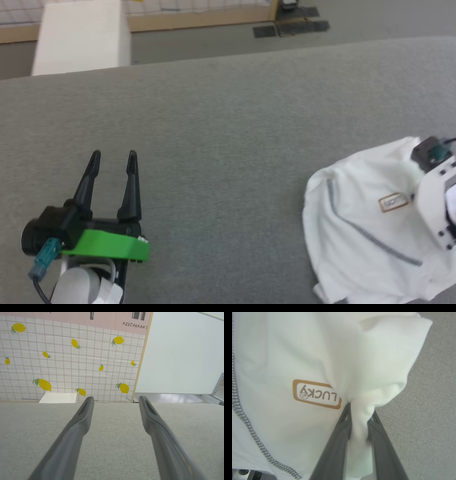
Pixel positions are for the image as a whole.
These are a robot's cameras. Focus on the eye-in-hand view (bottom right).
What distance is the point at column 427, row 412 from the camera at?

0.169 m

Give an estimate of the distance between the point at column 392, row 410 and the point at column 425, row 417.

0.062 m

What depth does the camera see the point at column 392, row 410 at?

0.159 m

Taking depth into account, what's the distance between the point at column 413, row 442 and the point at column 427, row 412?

0.053 m

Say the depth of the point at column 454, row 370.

0.170 m

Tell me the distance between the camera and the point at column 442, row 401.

0.173 m

